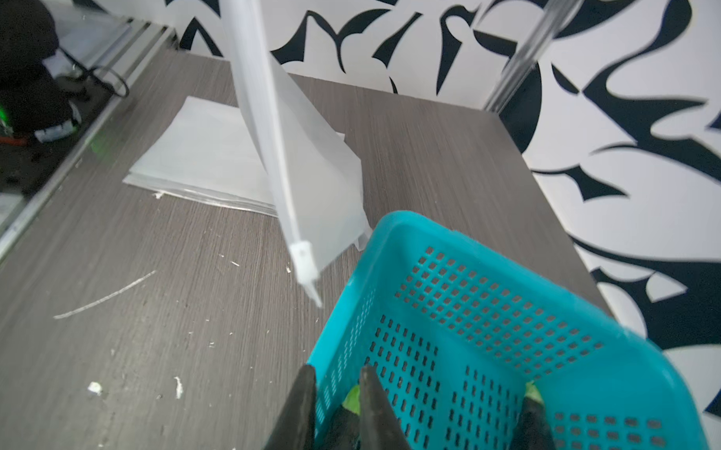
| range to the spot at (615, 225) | 424 millimeters |
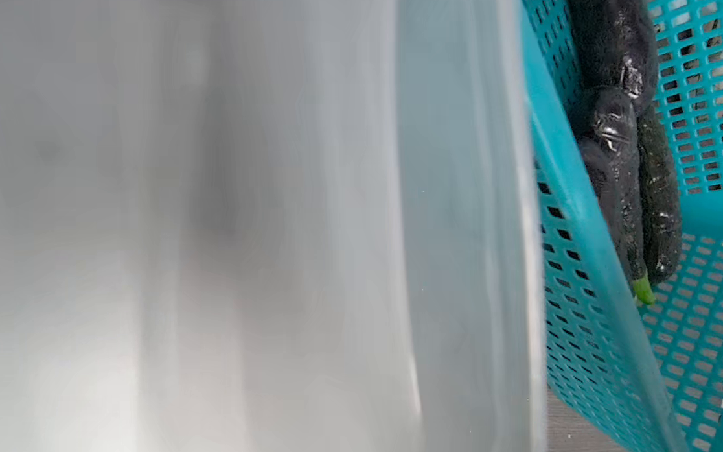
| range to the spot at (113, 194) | 145 millimeters |
